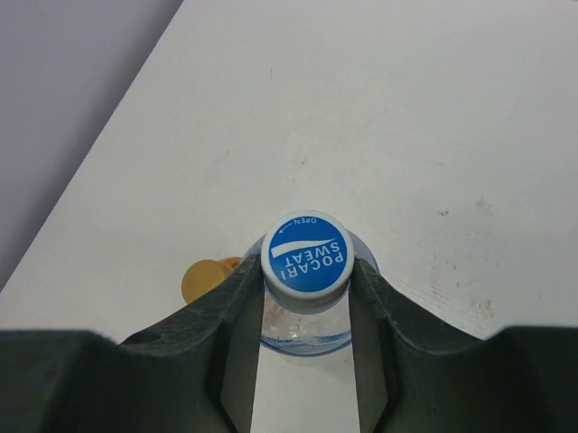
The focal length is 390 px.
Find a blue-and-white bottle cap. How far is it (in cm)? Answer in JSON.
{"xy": [307, 247], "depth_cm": 12.3}
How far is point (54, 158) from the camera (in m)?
0.507
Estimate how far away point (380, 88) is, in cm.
44.7
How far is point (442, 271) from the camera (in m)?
0.373
